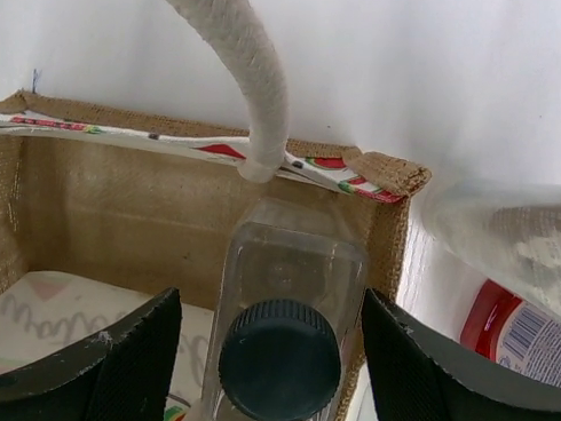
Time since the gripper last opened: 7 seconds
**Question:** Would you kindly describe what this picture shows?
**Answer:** A black two-fingered gripper is around a clear container with a dark round cap in an open cardboard box, with a whitish curved tube-like object above and a red item with a white label to the right.

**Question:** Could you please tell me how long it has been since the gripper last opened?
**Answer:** It has been 7 seconds since the gripper last opened.

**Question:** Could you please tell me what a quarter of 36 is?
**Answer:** Nine

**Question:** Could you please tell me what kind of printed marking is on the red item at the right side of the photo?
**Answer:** A barcode

**Question:** I'd like the distance from the camera to the dark round cap at x=281, y=356. Answer in mm.
**Answer:** 127mm

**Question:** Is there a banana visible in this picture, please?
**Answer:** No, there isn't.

